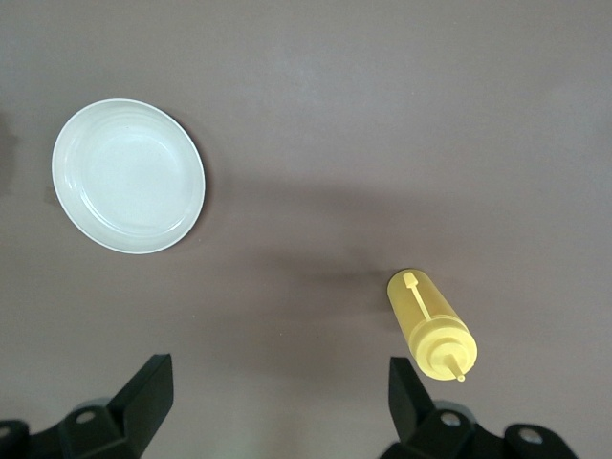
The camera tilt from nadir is 15°.
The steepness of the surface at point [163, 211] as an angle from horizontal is 6°.
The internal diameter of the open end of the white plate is 189mm.
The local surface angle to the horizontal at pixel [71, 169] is 27°.
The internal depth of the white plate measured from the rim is 17mm.
